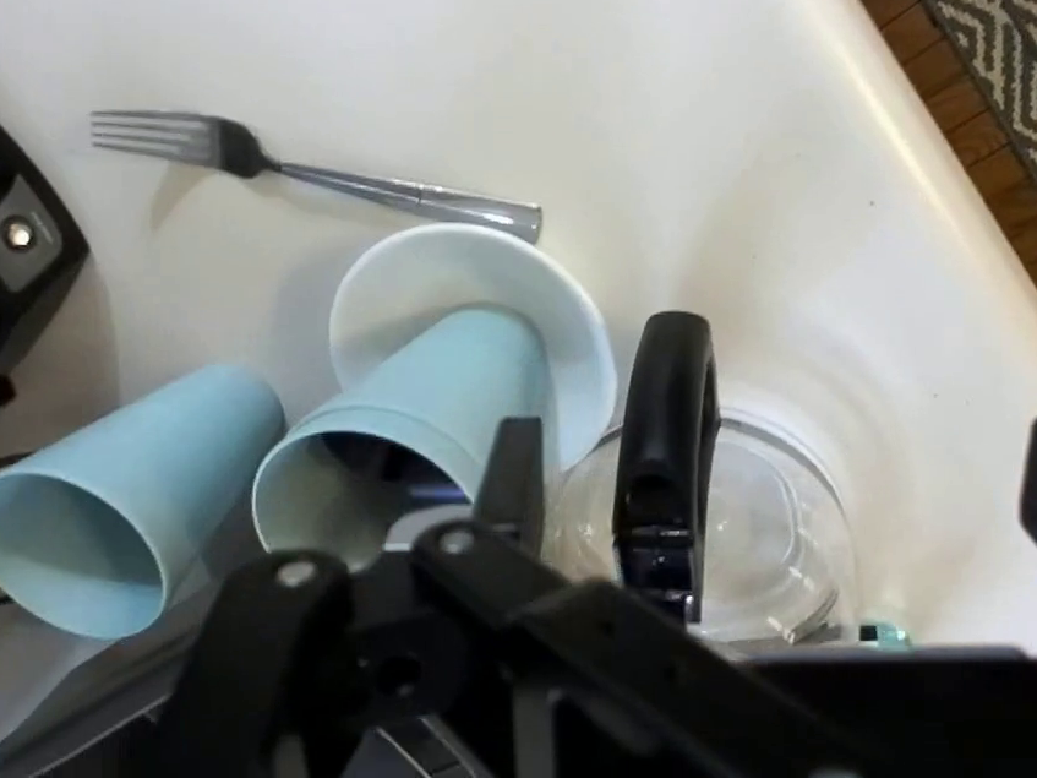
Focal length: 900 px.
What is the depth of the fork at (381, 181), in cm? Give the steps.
True span ≈ 22.9 cm
Edges: (90, 117), (541, 217)
Span in pixels = √((541 − 90)² + (217 − 117)²) = 462 px
Distance from the camera = focal length × true span / span in pixels = 900 × 22.9 / 462 = 44.6 cm
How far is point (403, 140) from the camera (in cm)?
41.0
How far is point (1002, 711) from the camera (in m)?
0.087
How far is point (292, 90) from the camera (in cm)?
41.1
